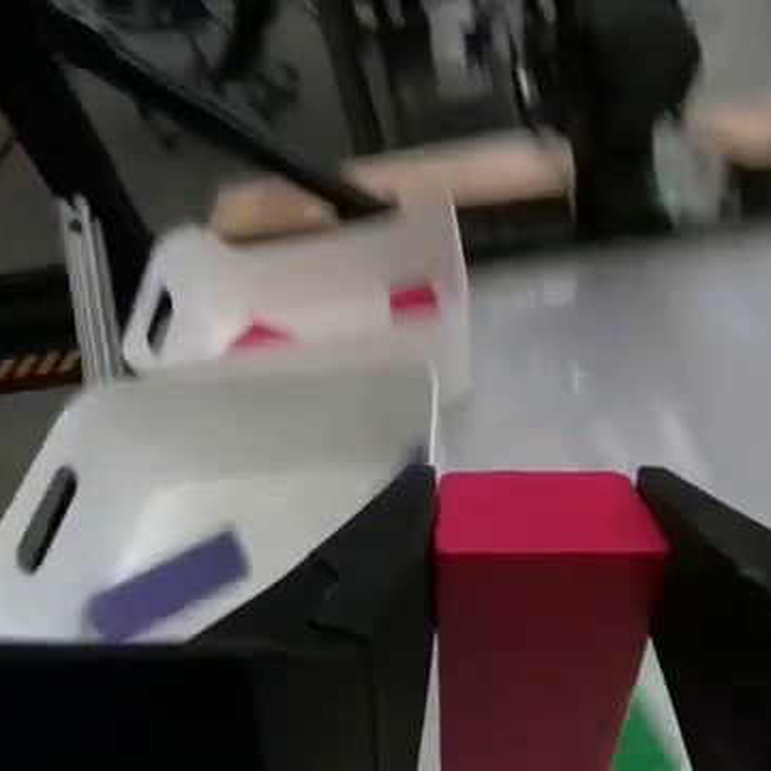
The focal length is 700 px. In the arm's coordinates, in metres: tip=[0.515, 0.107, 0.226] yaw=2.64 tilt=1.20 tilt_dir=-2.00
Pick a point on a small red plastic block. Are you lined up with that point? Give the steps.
Small red plastic block: at (547, 590)
Going straight down, the gripper lands at: (522, 501)
Offset right in the image ~ 0.002 m
Offset up in the image ~ -0.022 m
Image right, in the arm's axes = (cos(yaw), sin(yaw)) = (cos(2.64), sin(2.64)) = (-0.877, 0.481)
Image up, in the arm's axes = (-sin(yaw), cos(yaw)) = (-0.481, -0.877)
Move = offset right * image right + offset up * image up = 0.002 * (-0.877, 0.481) + (-0.022) * (-0.481, -0.877) = (0.009, 0.020) m
Goal = tip + move = (0.515, 0.107) + (0.009, 0.020) = (0.524, 0.127) m
Distance to move = sqrt(0.009**2 + 0.020**2) = 0.022 m
Lined up (within 0.02 m)? 0.022 >= 0.02, so no
